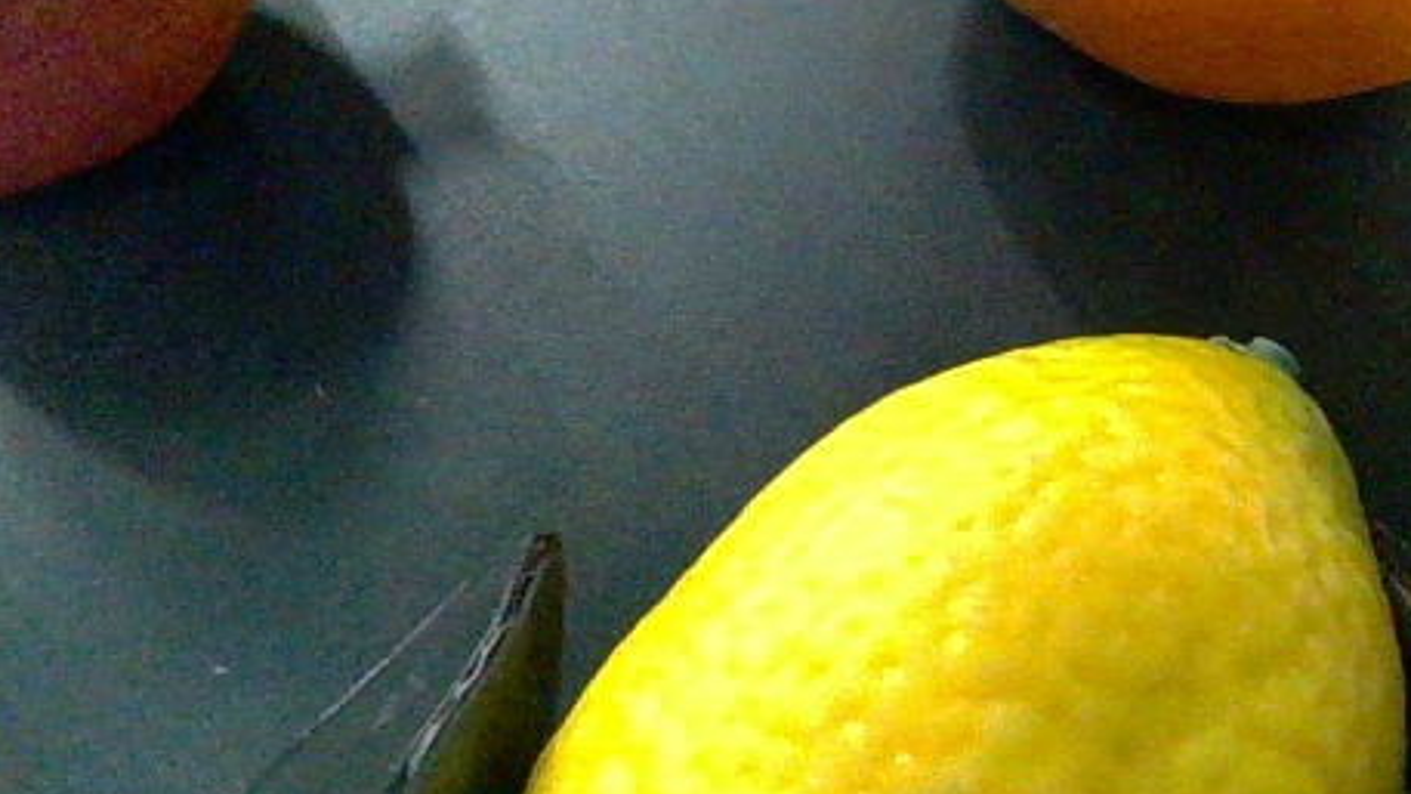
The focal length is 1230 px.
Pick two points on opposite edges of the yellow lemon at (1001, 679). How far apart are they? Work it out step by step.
True span ≈ 5.1 cm
Opposite edges: (591, 679), (1403, 679)
Span in pixels = 1403 - 591 = 812 px
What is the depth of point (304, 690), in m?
0.12
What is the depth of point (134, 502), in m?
0.13
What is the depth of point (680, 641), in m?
0.07
